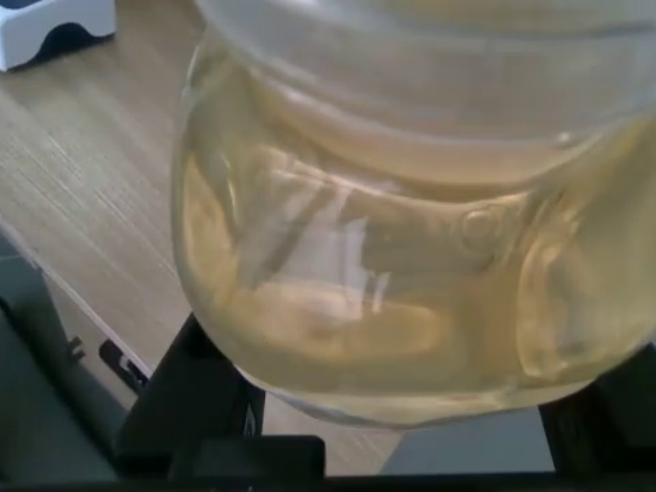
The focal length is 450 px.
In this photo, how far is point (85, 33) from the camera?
1.346ft

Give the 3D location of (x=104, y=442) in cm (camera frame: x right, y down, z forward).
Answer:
(-44.4, 39.1, 90.3)

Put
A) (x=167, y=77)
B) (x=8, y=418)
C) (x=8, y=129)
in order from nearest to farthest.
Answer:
(x=8, y=129), (x=167, y=77), (x=8, y=418)

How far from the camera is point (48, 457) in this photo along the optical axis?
0.851 meters

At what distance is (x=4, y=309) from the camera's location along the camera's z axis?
0.919m

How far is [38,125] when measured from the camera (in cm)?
37.9

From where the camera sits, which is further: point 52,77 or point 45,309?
point 45,309

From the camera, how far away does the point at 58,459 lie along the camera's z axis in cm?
85.6

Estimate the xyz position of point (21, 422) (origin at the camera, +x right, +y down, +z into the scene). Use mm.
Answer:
(-574, 332, 856)

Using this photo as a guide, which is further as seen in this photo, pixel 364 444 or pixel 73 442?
pixel 73 442

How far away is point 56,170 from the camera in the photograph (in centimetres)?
37.0

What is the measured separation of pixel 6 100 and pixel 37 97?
2.2cm

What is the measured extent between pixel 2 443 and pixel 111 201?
73.2 centimetres

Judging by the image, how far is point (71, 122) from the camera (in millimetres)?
392

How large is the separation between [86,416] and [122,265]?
70.2 centimetres

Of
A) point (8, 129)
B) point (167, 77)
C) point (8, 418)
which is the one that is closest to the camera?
point (8, 129)

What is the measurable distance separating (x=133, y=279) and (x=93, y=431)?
0.703 meters

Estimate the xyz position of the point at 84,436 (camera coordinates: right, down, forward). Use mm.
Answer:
(-474, 372, 885)

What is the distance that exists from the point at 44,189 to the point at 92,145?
5.6 cm

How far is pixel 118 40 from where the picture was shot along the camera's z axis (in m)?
0.446

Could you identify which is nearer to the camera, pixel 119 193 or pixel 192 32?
pixel 119 193

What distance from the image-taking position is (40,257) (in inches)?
13.42

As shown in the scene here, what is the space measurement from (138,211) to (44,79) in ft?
0.475
